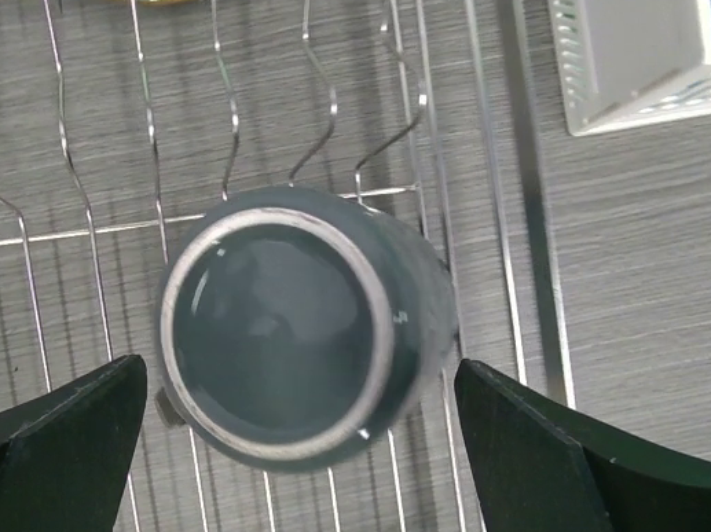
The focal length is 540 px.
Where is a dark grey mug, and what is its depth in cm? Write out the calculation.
Position in the image: (307, 323)
Edges: (219, 450), (372, 210)
Apparent span = sqrt((372 - 219)**2 + (450 - 210)**2) = 285 px
Real span ~ 8.2 cm
Depth = focal length * real span / apparent span = 540 * 8.2 / 285 = 15.5 cm
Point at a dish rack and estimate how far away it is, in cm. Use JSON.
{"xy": [52, 131], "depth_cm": 26.1}
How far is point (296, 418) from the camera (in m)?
0.15
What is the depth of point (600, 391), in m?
0.28
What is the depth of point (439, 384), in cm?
27.3
